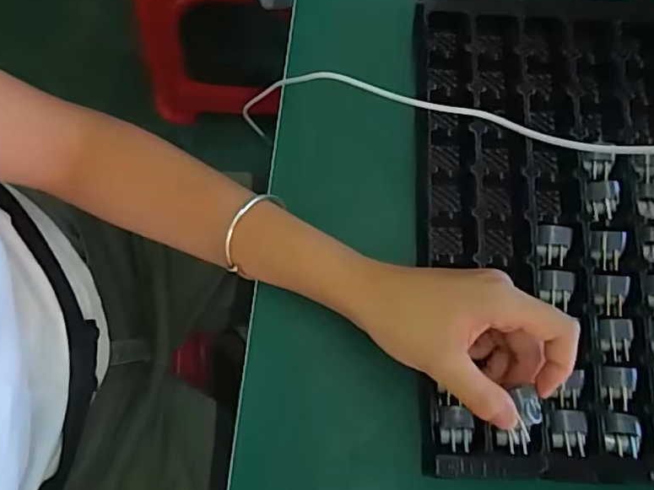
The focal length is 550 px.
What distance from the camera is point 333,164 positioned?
1.387 feet

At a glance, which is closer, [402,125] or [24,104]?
[24,104]

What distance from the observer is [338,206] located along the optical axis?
1.382 ft

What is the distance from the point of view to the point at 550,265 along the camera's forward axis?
1.321 ft

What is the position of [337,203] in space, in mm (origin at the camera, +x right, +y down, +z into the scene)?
(7, -32, 422)

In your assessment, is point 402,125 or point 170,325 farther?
point 170,325

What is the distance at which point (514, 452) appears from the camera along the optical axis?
0.371 m

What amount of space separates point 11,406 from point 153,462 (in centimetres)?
24.6

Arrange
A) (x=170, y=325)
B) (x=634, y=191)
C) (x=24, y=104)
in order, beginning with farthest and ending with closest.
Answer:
(x=170, y=325)
(x=634, y=191)
(x=24, y=104)

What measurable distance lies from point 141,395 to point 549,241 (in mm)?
381

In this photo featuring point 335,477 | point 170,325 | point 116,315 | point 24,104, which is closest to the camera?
point 24,104

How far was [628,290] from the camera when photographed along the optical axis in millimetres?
398

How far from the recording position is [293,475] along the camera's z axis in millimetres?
379

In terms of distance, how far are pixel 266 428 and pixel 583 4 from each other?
39.8 cm

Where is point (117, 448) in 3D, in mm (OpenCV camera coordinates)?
(-195, 189, 509)

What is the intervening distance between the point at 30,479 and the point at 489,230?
1.221 ft

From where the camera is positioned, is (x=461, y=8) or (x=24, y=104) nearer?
(x=24, y=104)

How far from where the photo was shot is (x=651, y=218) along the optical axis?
1.351 feet

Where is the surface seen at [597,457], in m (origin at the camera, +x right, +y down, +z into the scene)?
(0.176, 0.138, 0.372)

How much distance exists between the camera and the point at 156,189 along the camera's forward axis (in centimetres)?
36.6

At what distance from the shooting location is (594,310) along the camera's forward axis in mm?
391

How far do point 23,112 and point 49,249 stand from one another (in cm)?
12.7

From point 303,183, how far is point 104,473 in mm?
329
